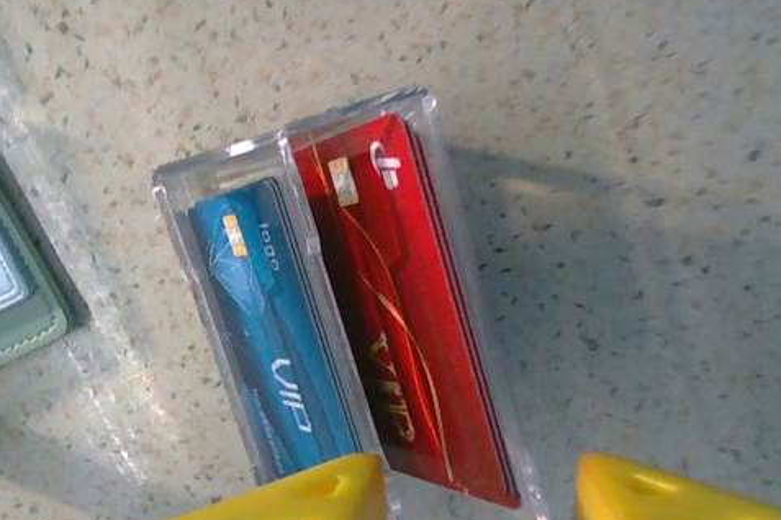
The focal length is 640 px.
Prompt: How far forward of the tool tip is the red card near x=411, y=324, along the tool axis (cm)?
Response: Moving straight along its axis, the tool tip reaches the level of the red card near x=411, y=324 after 5 centimeters.

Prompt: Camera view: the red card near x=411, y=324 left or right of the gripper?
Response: The lateral correction needed for the red card near x=411, y=324 is to the left.

